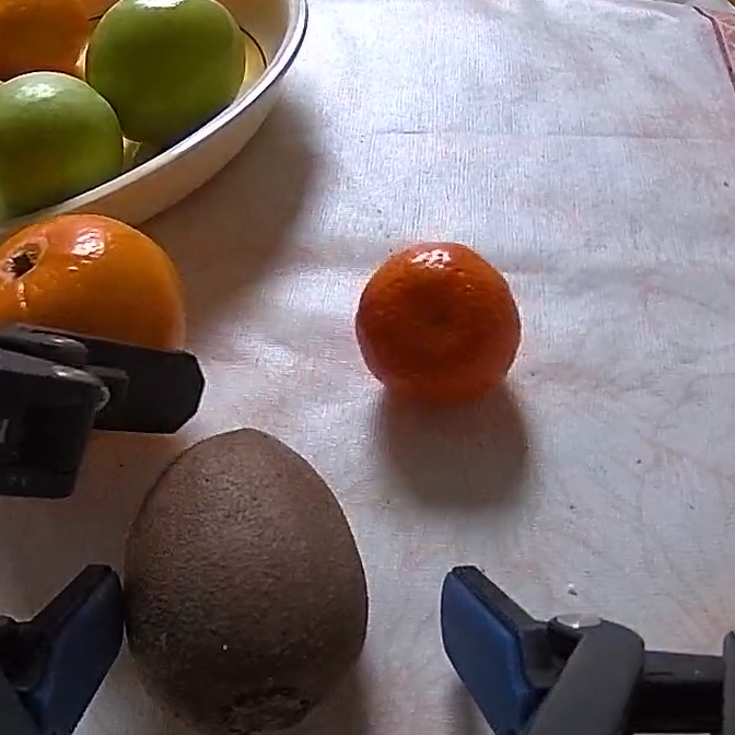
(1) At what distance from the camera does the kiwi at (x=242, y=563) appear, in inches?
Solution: approximately 5.6 inches
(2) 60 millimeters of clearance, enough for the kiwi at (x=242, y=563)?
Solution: yes
